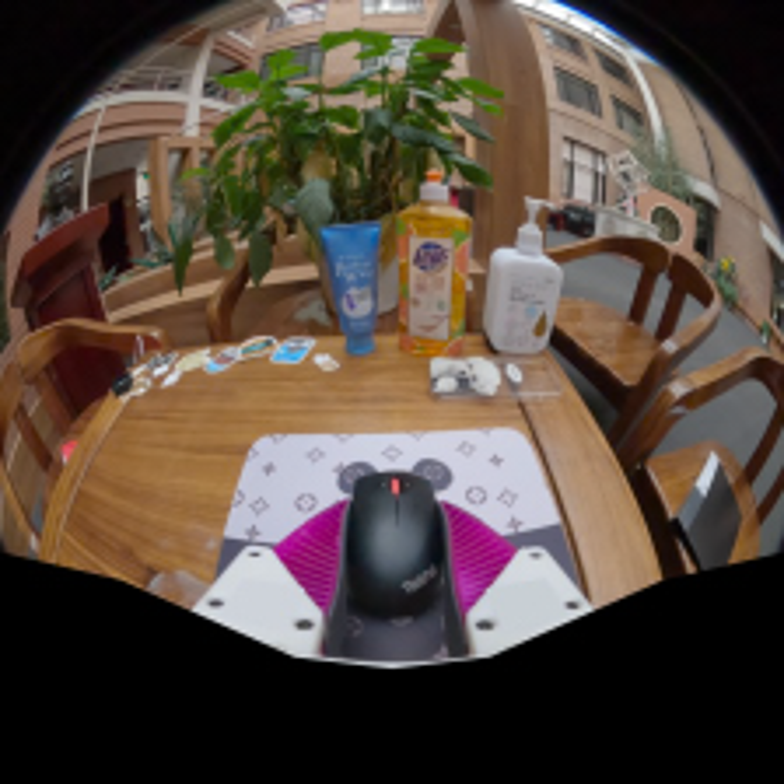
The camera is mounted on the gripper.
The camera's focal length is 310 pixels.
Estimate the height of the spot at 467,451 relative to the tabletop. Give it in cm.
0.0

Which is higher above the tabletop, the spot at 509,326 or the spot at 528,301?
spot at 528,301

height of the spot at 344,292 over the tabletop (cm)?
8.1

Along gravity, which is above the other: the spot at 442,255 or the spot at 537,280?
spot at 442,255

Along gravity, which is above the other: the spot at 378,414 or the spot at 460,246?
spot at 460,246

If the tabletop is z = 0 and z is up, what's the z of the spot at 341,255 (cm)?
12.6

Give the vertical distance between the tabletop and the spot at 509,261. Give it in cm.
12.0

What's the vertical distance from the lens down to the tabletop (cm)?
20.4

